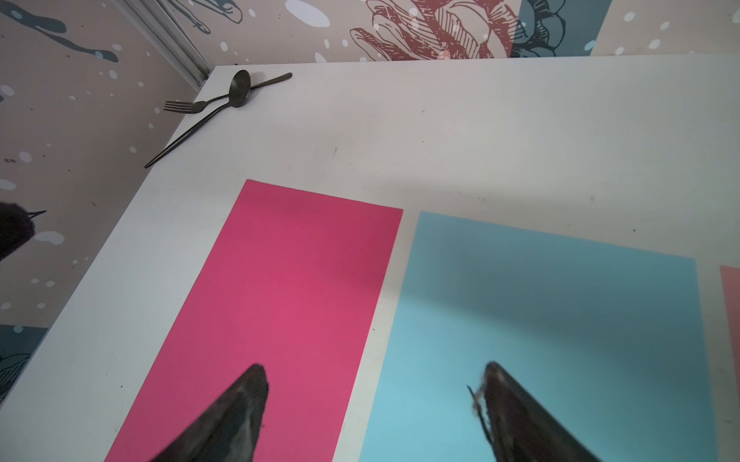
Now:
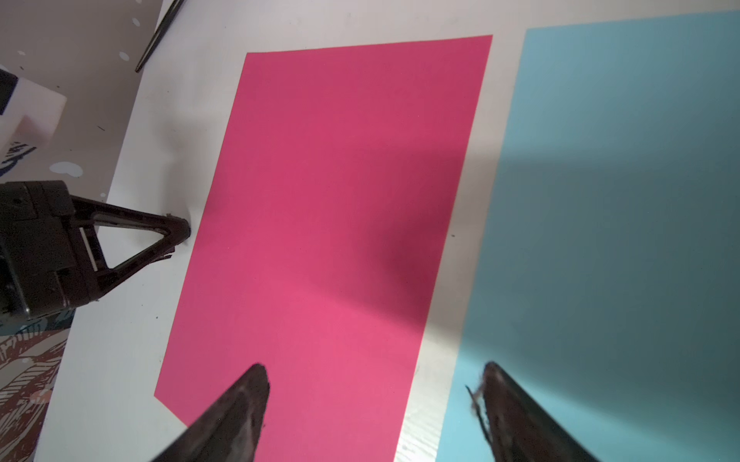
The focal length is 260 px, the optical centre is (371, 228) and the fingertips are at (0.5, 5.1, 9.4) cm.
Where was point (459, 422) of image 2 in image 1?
[382, 441]
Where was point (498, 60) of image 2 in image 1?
[405, 225]
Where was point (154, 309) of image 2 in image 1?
[120, 378]
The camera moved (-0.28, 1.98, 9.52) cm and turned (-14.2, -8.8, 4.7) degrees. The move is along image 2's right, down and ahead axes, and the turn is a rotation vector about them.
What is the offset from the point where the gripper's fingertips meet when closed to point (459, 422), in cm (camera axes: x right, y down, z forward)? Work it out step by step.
In image 1: (382, 441)
Lens distortion: small, but non-square pixels can throw off triangulation
Estimated depth ~ 13.1 cm
Right of the camera ~ 4.5 cm
Down from the camera ~ 9.2 cm
From the fingertips = (right, down, depth) - fingertips = (4.5, 9.2, 13.1) - (0.5, 5.1, 9.4) = (4.0, 4.1, 3.7) cm
Between the fingers? no
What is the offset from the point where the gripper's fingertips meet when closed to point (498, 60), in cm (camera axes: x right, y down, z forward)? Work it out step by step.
In image 1: (405, 225)
Lens distortion: small, but non-square pixels can throw off triangulation
Estimated depth ~ 15.0 cm
Right of the camera ~ 7.4 cm
Down from the camera ~ -9.1 cm
From the fingertips = (right, down, depth) - fingertips = (7.4, -9.1, 15.0) - (0.5, 5.1, 9.4) = (6.9, -14.2, 5.6) cm
Between the fingers? no
